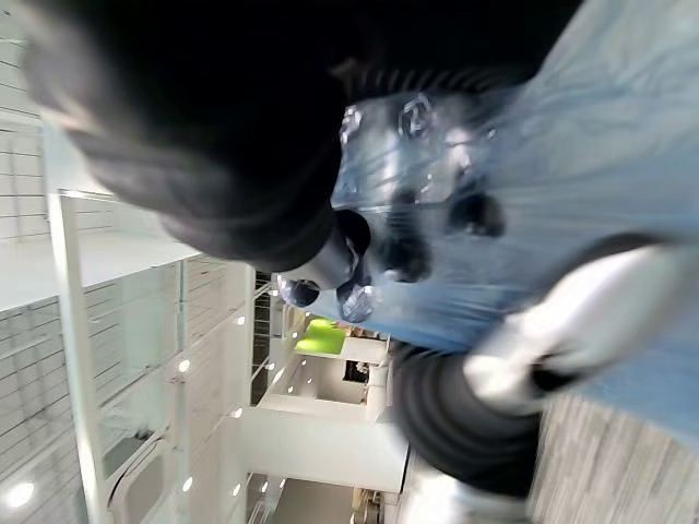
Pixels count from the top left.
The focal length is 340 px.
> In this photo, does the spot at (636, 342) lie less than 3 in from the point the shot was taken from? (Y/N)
N
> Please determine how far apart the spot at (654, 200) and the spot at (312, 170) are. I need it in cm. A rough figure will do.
11
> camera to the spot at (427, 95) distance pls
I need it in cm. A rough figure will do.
9
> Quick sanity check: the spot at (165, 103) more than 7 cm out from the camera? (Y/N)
N
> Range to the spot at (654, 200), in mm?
102
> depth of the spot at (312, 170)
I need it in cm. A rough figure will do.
5
